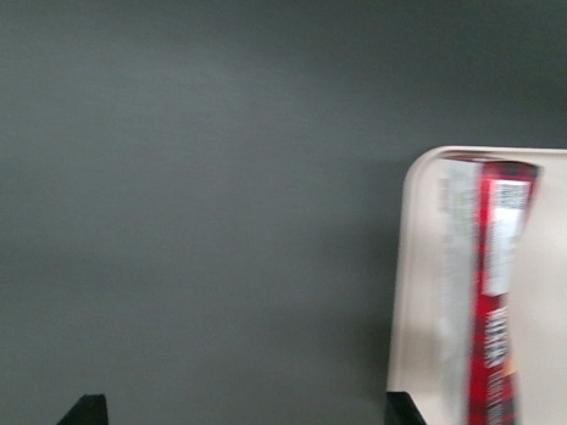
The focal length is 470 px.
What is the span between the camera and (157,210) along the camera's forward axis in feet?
1.398

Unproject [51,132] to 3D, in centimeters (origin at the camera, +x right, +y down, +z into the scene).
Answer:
(-20.7, -7.1, 42.4)

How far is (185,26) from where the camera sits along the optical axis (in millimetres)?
404

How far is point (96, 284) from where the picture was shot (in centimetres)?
44.0

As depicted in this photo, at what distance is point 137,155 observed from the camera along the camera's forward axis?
421 millimetres

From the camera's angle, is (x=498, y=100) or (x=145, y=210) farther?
(x=145, y=210)

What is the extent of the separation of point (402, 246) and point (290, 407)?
0.611ft

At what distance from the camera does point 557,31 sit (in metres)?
0.384

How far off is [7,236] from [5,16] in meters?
0.195

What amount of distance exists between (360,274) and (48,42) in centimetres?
33.9

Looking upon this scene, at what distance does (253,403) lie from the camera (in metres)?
0.443

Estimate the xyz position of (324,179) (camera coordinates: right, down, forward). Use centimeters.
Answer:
(3.6, -2.8, 41.2)

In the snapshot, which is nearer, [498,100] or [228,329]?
[498,100]

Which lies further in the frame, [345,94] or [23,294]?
[23,294]

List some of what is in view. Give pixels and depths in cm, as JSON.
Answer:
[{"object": "red cookie box", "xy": [494, 312], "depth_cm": 30.6}]

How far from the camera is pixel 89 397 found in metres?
0.139

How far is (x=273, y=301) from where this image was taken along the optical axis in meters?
0.429

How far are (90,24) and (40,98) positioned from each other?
0.078 m
